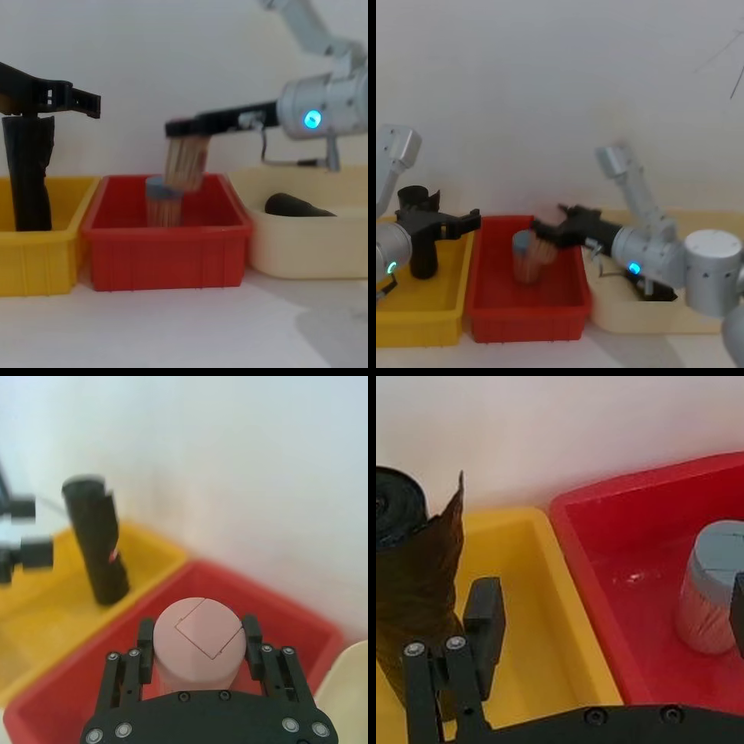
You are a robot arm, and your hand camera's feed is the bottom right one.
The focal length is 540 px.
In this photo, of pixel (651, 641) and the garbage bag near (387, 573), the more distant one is pixel (651, 641).
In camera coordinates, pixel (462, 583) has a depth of 36.9 cm.
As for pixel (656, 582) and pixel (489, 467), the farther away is pixel (656, 582).
